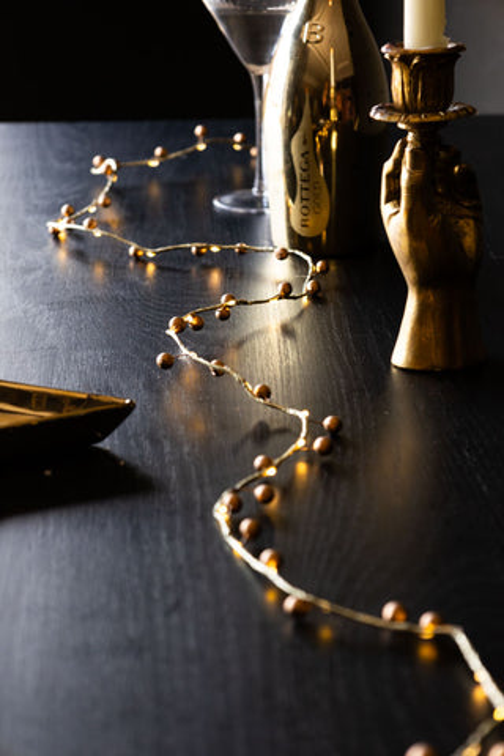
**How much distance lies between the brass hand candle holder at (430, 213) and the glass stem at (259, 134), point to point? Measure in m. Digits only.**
0.43

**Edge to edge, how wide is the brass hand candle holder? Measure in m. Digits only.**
0.06

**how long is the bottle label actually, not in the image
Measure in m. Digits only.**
0.11

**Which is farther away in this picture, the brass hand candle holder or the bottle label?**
bottle label

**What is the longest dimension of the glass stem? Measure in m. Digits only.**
0.11

